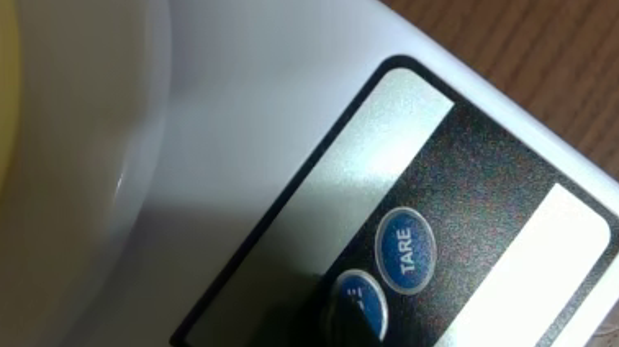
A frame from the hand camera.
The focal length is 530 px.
Quick question, how long is the TARE button at pixel [405, 244], in mm? No need to be exact.
=> 15 mm
the TARE button at pixel [405, 244], width
Use mm. No need to be exact.
=> 11 mm
